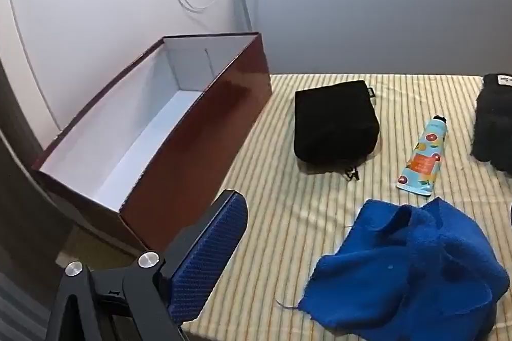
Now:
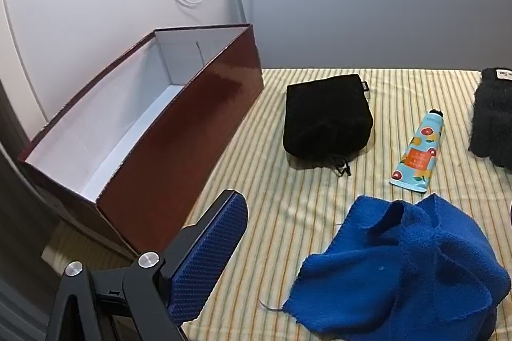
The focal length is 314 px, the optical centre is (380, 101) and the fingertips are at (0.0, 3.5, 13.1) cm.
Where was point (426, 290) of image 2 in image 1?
[432, 287]
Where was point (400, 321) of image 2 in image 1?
[408, 316]
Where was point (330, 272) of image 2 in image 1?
[342, 271]
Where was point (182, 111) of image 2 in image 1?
[197, 118]
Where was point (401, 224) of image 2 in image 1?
[409, 226]
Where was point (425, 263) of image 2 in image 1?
[431, 262]
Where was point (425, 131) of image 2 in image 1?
[429, 137]
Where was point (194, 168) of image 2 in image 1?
[208, 173]
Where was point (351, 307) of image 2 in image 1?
[361, 304]
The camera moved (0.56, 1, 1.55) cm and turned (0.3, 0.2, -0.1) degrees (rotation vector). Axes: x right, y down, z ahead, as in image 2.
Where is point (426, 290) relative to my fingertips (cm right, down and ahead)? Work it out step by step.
Same point in image 1: (432, 287)
Lens distortion: too large to triangulate
Depth by eye ≈ 18.6 cm
Right of the camera ≈ 3.2 cm
Down from the camera ≈ 13.0 cm
From the fingertips = (right, down, depth) - fingertips = (3.2, 13.0, 18.6) - (0.0, 3.5, 13.1) = (3.2, 9.5, 5.5) cm
Between the fingers? no
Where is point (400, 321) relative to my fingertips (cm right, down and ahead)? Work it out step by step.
Same point in image 1: (408, 316)
Lens distortion: too large to triangulate
Depth by eye ≈ 17.9 cm
Right of the camera ≈ 1.4 cm
Down from the camera ≈ 15.3 cm
From the fingertips = (right, down, depth) - fingertips = (1.4, 15.3, 17.9) - (0.0, 3.5, 13.1) = (1.4, 11.8, 4.8) cm
Between the fingers? no
